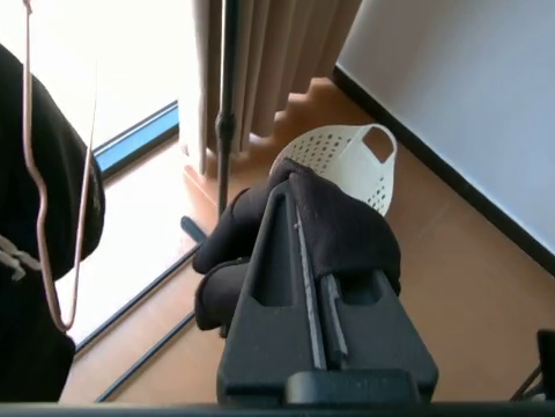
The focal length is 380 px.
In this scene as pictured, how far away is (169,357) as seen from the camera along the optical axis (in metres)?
1.233

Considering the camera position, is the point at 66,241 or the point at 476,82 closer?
the point at 66,241

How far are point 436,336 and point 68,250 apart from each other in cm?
125.6

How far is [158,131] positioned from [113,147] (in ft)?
0.601

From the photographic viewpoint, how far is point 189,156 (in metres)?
1.511

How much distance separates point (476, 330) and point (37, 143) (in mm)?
1487

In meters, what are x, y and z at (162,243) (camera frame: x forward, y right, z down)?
(1.388, -0.424, 0.129)

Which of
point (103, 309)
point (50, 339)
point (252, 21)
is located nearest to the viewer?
point (50, 339)

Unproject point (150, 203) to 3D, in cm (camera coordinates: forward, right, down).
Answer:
(144.7, -48.7, -2.1)

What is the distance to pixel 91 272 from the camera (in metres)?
1.309

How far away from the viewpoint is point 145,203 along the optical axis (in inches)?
56.83

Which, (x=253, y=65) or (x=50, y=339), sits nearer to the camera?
(x=50, y=339)

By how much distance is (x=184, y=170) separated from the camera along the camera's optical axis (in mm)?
1526

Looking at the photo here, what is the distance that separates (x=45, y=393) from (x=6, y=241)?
25.8 centimetres

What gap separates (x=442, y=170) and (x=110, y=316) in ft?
4.718

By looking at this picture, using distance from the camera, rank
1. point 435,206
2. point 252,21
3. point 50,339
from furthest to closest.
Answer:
point 435,206
point 252,21
point 50,339

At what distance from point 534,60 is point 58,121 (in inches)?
51.23

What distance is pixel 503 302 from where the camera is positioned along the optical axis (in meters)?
1.458

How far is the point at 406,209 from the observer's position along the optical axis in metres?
1.616

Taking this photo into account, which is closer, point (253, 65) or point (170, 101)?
point (253, 65)

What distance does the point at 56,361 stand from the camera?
1.861ft

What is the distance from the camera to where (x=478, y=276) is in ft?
4.922

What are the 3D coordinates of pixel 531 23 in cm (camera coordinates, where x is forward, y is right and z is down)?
(110.2, 74.2, -54.0)
